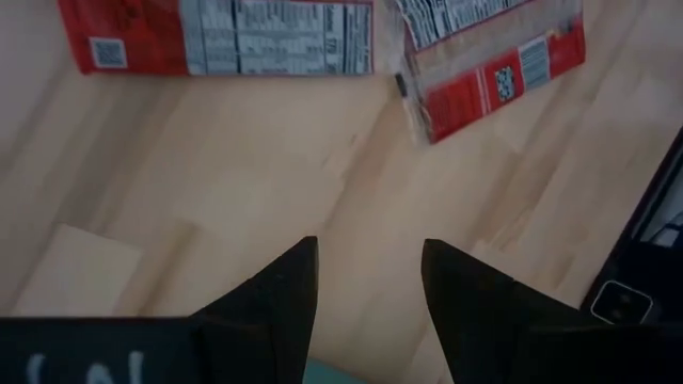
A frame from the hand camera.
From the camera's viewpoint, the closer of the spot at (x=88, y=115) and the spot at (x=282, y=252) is the spot at (x=88, y=115).
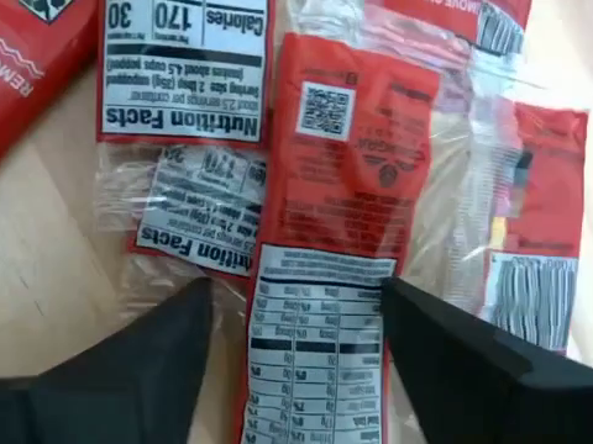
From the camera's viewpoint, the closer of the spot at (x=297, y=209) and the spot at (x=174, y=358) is the spot at (x=174, y=358).
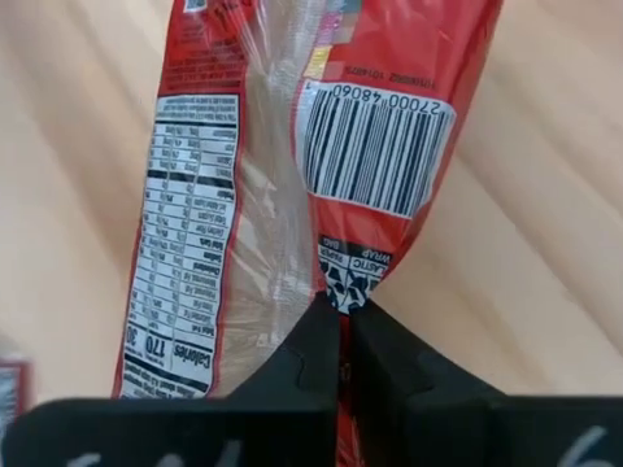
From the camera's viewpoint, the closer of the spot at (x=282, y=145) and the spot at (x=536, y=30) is the spot at (x=282, y=145).
